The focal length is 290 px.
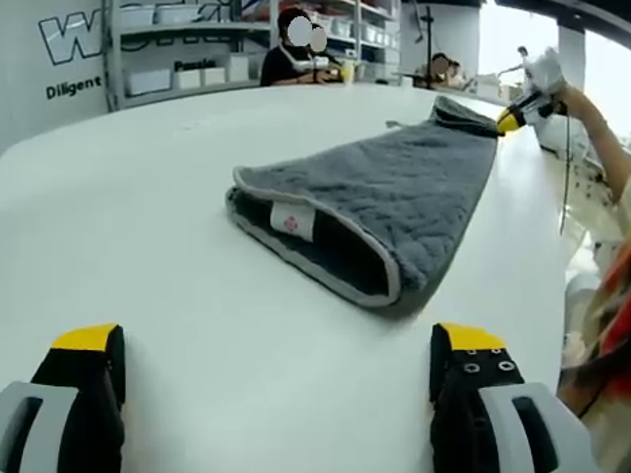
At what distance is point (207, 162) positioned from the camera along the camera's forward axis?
31.0 centimetres

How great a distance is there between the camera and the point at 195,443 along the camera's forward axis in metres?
0.079

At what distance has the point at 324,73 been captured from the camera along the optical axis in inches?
55.58

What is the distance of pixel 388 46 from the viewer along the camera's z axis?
3.704 meters

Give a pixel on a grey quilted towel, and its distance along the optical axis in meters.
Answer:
(391, 184), 0.236 meters

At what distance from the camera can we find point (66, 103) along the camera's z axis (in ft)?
4.900

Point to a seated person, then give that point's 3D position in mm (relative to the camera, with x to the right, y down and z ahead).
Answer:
(291, 49), at (-126, -1216, 1587)

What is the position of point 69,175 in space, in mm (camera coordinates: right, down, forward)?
(-332, -75, 277)

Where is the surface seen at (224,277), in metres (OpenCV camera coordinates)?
(-0.051, 0.024, 0.158)

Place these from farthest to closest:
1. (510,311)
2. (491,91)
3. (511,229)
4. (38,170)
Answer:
(491,91), (38,170), (511,229), (510,311)

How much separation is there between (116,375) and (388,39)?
480.5 centimetres

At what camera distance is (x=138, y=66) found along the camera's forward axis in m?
1.859

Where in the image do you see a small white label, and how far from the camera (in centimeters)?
[292, 219], 17.3 centimeters

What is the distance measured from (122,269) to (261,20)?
3.130 m

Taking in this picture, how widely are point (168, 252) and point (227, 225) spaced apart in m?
0.050

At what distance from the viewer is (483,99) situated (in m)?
2.686

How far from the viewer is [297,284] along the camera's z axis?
15.8cm

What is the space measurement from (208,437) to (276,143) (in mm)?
362

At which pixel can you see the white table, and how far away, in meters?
[108,219], 0.196 meters

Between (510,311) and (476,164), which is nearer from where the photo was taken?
(510,311)

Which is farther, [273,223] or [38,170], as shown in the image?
[38,170]
